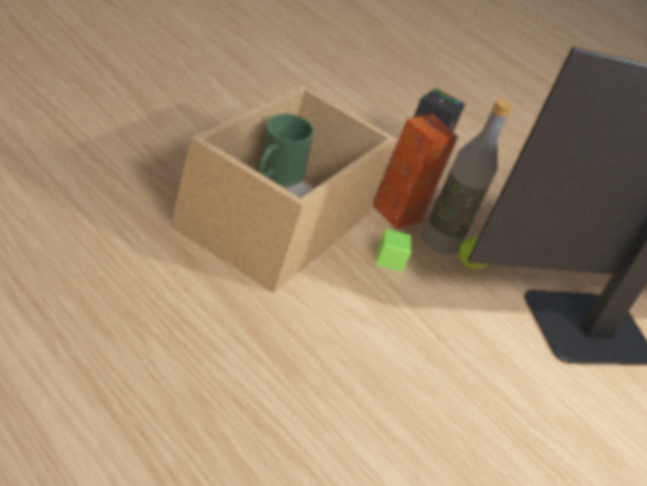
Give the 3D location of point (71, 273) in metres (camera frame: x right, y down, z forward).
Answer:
(-0.342, 0.039, 1.147)

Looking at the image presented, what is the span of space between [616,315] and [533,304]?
141 mm

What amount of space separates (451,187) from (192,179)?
0.438 m

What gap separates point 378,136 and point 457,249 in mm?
258

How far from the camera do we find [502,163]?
174.8 cm

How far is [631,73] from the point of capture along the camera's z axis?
1006mm

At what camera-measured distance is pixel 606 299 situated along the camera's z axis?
4.204ft

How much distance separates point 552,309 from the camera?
4.468 feet

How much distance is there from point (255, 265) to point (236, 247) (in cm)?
3.9

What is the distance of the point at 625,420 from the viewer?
1.210 m

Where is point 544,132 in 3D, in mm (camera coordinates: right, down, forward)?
(303, -151, 1046)

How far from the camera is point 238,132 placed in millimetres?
1262

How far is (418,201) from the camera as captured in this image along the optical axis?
1.420 meters

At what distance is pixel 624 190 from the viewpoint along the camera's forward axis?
114.9 cm

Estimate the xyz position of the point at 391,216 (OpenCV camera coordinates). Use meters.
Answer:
(0.124, -0.049, 1.437)

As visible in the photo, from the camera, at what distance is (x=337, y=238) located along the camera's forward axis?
1359mm
